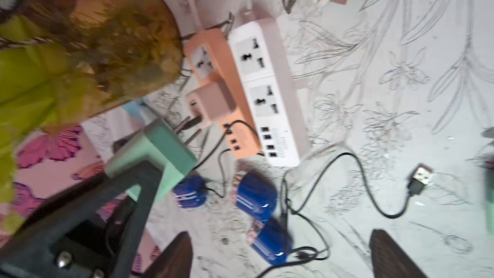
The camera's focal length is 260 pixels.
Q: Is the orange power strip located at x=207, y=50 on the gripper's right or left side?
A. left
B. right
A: A. left
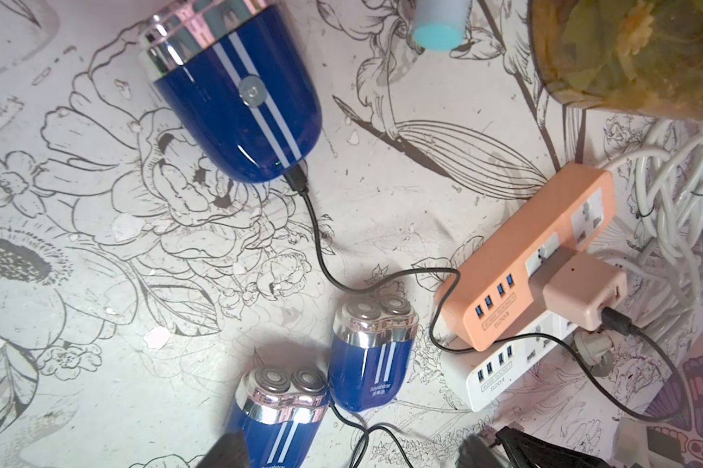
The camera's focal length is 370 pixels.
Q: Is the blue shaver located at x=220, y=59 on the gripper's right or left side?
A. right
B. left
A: B. left
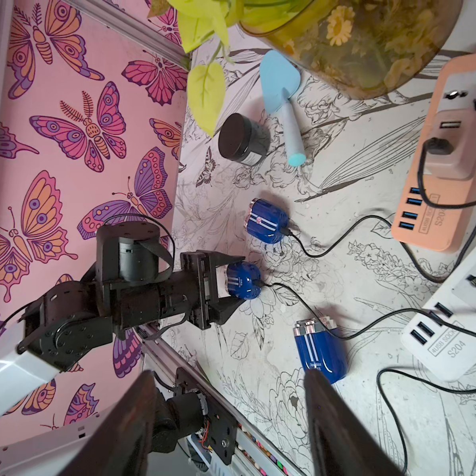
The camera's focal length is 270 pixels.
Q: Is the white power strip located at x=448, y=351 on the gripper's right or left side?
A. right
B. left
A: A. right
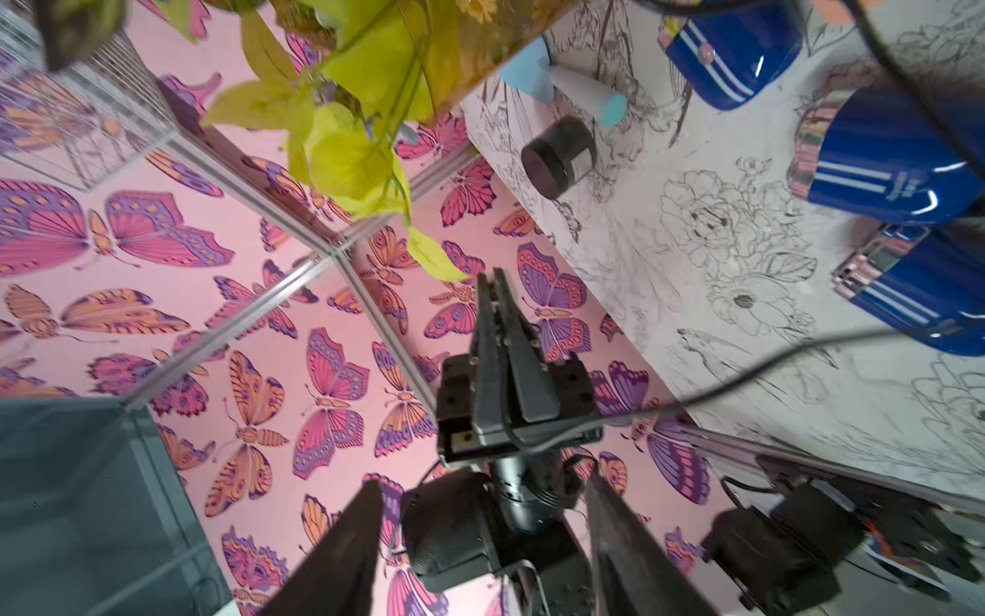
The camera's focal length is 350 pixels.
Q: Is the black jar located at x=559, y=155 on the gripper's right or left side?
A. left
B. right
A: B. right
